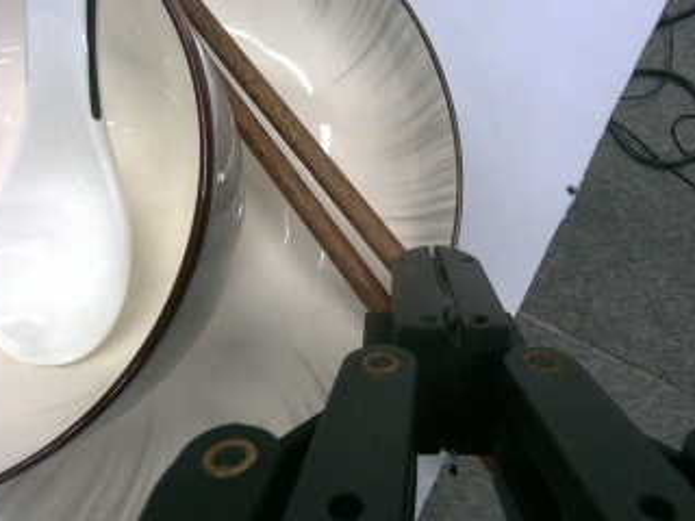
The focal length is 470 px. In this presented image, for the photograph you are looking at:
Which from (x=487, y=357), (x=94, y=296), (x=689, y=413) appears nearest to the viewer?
(x=487, y=357)

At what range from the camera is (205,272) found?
89 mm

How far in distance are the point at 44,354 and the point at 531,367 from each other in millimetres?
125

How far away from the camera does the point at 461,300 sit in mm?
84

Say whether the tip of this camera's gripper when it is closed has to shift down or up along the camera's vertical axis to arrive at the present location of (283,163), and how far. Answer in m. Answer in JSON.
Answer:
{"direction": "up", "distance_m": 0.033}

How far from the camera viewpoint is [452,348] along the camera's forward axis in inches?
3.11

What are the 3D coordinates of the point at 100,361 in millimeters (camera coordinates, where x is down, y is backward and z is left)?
(27, -134, 66)

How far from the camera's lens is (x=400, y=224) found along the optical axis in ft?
0.459

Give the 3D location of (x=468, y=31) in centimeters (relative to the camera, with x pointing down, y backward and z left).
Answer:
(-8.0, -16.0, -4.2)

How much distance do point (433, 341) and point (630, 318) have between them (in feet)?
2.774

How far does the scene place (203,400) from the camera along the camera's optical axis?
0.468 feet

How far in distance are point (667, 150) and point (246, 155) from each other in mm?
893

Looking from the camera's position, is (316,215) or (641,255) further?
(641,255)

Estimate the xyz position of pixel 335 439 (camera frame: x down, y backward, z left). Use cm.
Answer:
(2.1, -5.7, 0.1)

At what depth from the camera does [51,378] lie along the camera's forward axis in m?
0.133

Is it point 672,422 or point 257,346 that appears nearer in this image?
point 257,346

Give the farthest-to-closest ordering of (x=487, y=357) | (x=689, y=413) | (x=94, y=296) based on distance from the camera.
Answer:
1. (x=689, y=413)
2. (x=94, y=296)
3. (x=487, y=357)

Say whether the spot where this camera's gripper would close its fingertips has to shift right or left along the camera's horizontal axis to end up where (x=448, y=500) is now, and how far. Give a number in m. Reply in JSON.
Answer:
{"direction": "right", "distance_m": 0.150}

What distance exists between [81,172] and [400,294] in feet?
0.263

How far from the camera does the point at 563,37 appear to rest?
0.158m

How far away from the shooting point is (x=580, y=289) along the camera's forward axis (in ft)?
2.562

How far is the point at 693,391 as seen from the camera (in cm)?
75.5

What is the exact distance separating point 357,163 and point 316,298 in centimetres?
4.3

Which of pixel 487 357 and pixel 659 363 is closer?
pixel 487 357

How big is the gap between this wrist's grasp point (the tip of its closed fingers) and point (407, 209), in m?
0.035

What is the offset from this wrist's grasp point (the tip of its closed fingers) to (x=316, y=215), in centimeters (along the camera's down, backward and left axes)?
(-1.8, -1.7, 2.8)
